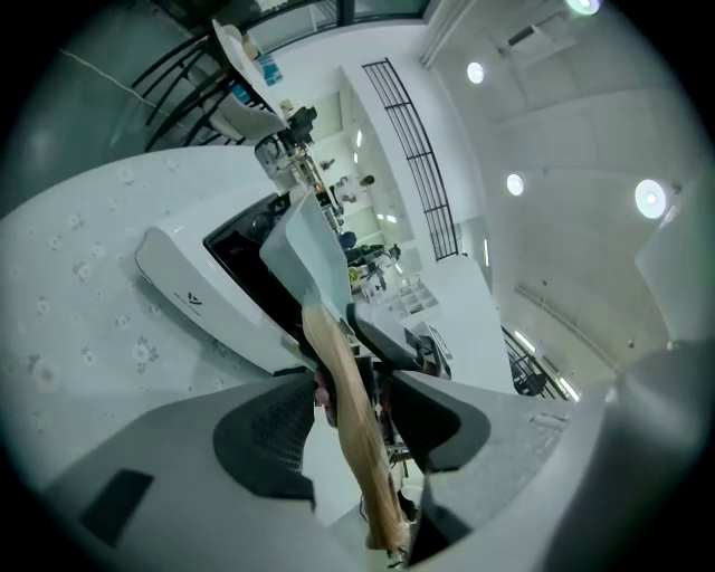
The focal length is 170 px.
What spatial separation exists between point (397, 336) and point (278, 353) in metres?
0.17

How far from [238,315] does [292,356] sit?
0.10m

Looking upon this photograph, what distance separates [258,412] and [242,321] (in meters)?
0.15

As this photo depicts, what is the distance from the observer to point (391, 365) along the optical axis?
0.15 m

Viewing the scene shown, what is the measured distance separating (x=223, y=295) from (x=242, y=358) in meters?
0.13

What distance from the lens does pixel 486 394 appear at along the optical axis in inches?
2.30

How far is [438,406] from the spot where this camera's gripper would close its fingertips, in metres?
0.06

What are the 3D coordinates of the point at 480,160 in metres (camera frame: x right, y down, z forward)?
(2.803, -2.899, 2.791)

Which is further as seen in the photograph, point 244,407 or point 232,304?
point 232,304

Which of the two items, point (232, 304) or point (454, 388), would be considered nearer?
point (454, 388)

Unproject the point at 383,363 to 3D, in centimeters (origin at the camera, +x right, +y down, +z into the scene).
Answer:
(2.5, 7.4, 15.4)

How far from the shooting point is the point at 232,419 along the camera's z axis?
0.05m

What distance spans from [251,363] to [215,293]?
14.5 centimetres

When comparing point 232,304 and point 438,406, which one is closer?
point 438,406

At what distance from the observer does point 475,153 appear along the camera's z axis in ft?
9.09

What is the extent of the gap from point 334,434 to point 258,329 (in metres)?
0.31

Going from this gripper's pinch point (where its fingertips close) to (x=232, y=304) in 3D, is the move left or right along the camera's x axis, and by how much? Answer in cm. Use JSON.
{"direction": "left", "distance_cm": 14.7}

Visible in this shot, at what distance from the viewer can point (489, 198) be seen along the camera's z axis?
10.370 feet

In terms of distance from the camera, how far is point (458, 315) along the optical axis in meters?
3.06

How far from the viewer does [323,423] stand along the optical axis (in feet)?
0.98

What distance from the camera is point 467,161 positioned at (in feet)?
9.63

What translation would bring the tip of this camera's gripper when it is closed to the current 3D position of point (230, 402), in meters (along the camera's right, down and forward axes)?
(-0.064, -0.002, -0.054)

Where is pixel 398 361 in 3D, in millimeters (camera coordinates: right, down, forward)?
(39, 71, 151)

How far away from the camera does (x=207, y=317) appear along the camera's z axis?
0.548ft
